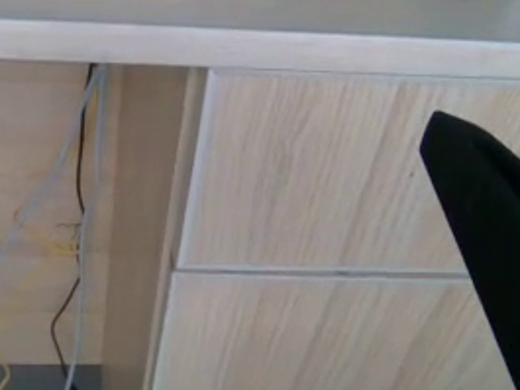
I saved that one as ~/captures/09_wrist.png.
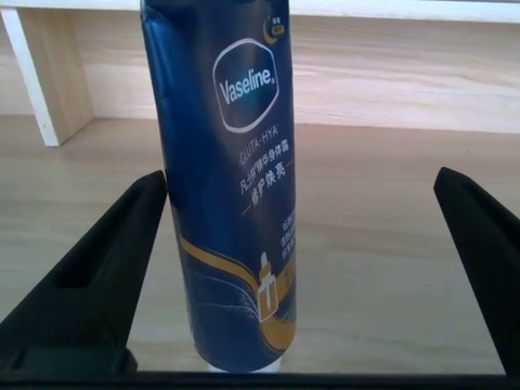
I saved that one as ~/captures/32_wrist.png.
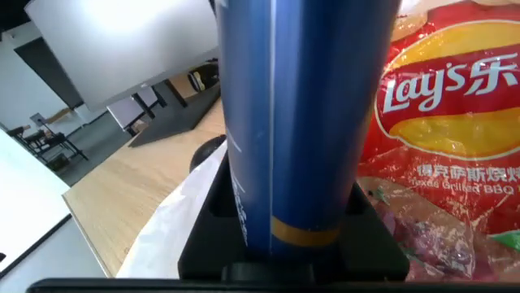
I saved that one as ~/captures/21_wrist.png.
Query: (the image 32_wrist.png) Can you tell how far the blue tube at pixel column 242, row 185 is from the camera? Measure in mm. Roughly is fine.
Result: The depth is 105 millimetres.
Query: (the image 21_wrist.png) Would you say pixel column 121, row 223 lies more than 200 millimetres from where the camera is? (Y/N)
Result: Y
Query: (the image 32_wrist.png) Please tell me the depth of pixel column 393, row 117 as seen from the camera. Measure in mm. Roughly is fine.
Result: I'd say 461 millimetres.
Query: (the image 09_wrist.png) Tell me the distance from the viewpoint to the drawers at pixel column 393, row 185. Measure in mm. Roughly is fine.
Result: The drawers at pixel column 393, row 185 sits about 338 millimetres away.
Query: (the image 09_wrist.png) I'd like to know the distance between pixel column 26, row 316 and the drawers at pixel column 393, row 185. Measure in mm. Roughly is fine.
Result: Close to 881 millimetres.
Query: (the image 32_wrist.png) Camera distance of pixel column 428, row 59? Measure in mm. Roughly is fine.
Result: 411 millimetres or so.
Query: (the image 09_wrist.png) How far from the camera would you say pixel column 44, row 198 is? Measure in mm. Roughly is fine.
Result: That's 890 millimetres.
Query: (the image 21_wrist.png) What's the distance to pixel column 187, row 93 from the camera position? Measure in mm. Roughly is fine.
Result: It's roughly 749 millimetres from the lens.
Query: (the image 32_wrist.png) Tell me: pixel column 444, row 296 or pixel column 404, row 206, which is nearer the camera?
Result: Pixel column 444, row 296 is closer.
